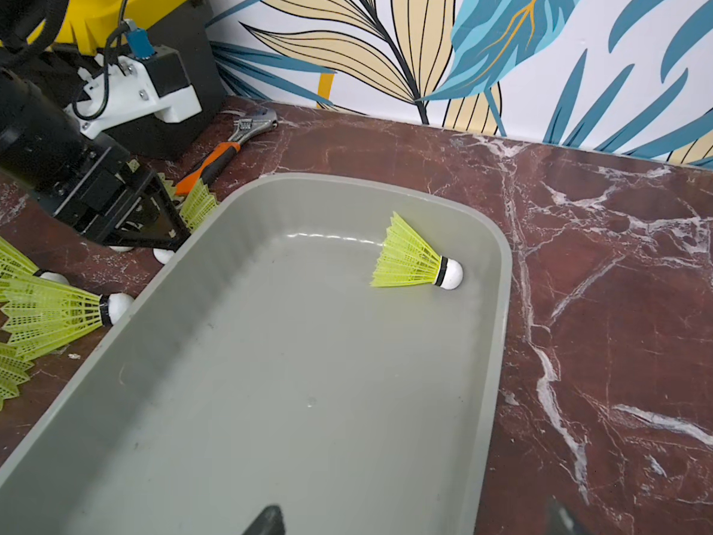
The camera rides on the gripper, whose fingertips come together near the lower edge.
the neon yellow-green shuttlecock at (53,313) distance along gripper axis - 22 cm
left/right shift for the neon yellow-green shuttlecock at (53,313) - 29 cm to the left
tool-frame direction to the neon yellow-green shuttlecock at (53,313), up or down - down
